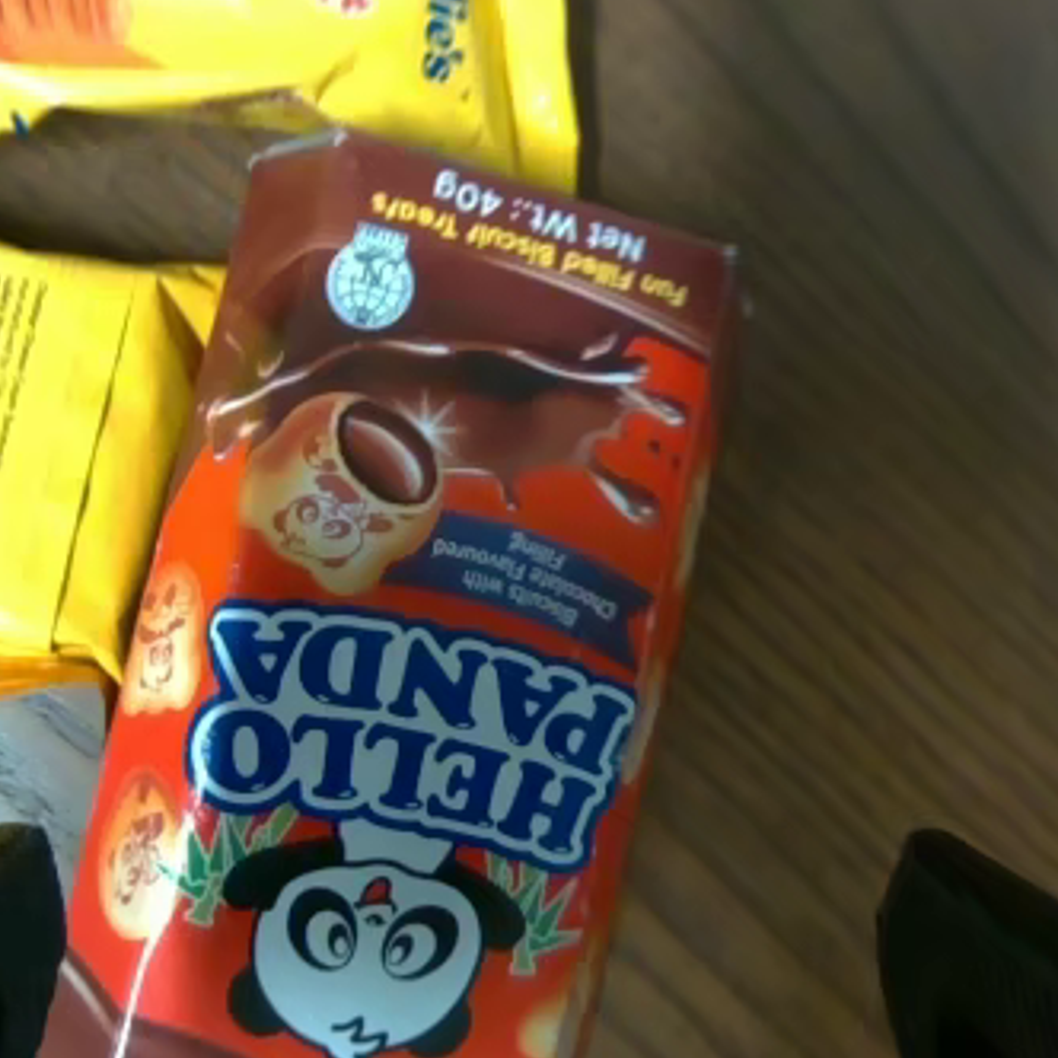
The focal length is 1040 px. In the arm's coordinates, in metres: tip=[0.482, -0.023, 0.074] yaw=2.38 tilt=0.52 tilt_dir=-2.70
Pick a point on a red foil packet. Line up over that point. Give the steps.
Red foil packet: at (409, 616)
Spot straight below the gripper: (390, 783)
Gap right in the picture ≈ 0.003 m
Gap up in the picture ≈ 0.022 m
Picture right, in the arm's axes = (cos(yaw), sin(yaw)) = (cos(2.38), sin(2.38)) = (-0.724, 0.690)
Picture up, in the arm's axes = (-sin(yaw), cos(yaw)) = (-0.690, -0.724)
Move = gap right × picture right + gap up × picture up = 0.003 × (-0.724, 0.690) + 0.022 × (-0.690, -0.724) = (-0.017, -0.014) m
Goal = tip + move = (0.482, -0.023) + (-0.017, -0.014) = (0.465, -0.037) m
Length of the move = √((-0.017)² + (-0.014)²) = 0.022 m
Lined up before moving (within 0.02 m)? 0.022 ≥ 0.02, so no
